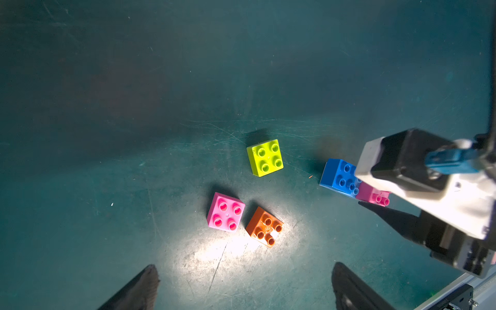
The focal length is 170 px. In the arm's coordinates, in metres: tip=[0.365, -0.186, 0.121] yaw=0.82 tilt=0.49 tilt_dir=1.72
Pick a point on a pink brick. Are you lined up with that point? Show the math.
Pink brick: at (226, 212)
Going straight down, the gripper lands at: (219, 205)
Offset right in the image ~ 0.007 m
Offset up in the image ~ -0.009 m
Image right, in the arm's axes = (cos(yaw), sin(yaw)) = (cos(0.82), sin(0.82)) = (0.682, 0.731)
Image up, in the arm's axes = (-sin(yaw), cos(yaw)) = (-0.731, 0.682)
Move = offset right * image right + offset up * image up = 0.007 * (0.682, 0.731) + (-0.009) * (-0.731, 0.682) = (0.011, -0.001) m
Target = tip + move = (0.365, -0.186) + (0.011, -0.001) = (0.376, -0.187) m
Distance to move = sqrt(0.011**2 + (-0.001)**2) = 0.011 m
Lined up (within 0.02 m)? 0.011 < 0.02, so yes
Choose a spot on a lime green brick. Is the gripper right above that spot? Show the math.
Lime green brick: at (265, 157)
Going straight down, the gripper lands at: (219, 205)
Offset right in the image ~ 0.050 m
Offset up in the image ~ 0.044 m
Image right, in the arm's axes = (cos(yaw), sin(yaw)) = (cos(0.82), sin(0.82)) = (0.682, 0.731)
Image up, in the arm's axes = (-sin(yaw), cos(yaw)) = (-0.731, 0.682)
Move = offset right * image right + offset up * image up = 0.050 * (0.682, 0.731) + 0.044 * (-0.731, 0.682) = (0.002, 0.067) m
Target = tip + move = (0.365, -0.186) + (0.002, 0.067) = (0.367, -0.119) m
Distance to move = sqrt(0.002**2 + 0.067**2) = 0.067 m
Lined up (within 0.02 m)? 0.067 >= 0.02, so no
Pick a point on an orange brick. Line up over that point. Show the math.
Orange brick: at (264, 226)
Going straight down, the gripper lands at: (219, 205)
Offset right in the image ~ 0.050 m
Offset up in the image ~ -0.030 m
Image right, in the arm's axes = (cos(yaw), sin(yaw)) = (cos(0.82), sin(0.82)) = (0.682, 0.731)
Image up, in the arm's axes = (-sin(yaw), cos(yaw)) = (-0.731, 0.682)
Move = offset right * image right + offset up * image up = 0.050 * (0.682, 0.731) + (-0.030) * (-0.731, 0.682) = (0.056, 0.016) m
Target = tip + move = (0.365, -0.186) + (0.056, 0.016) = (0.421, -0.170) m
Distance to move = sqrt(0.056**2 + 0.016**2) = 0.058 m
Lined up to begin with (within 0.02 m)? 0.058 >= 0.02, so no
